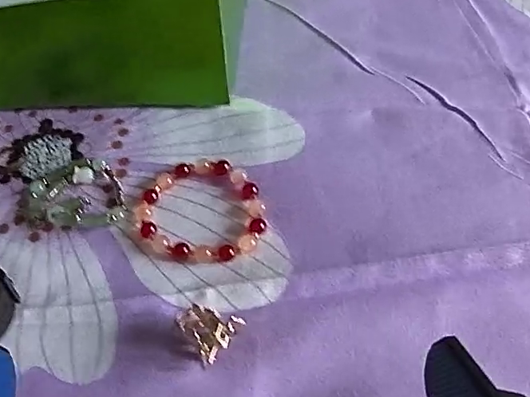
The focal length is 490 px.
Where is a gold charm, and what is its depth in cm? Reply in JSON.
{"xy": [200, 324], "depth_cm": 17.9}
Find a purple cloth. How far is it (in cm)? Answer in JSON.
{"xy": [458, 163], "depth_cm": 22.8}
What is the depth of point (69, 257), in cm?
21.5
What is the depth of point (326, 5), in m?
0.323
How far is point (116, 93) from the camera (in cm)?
26.3
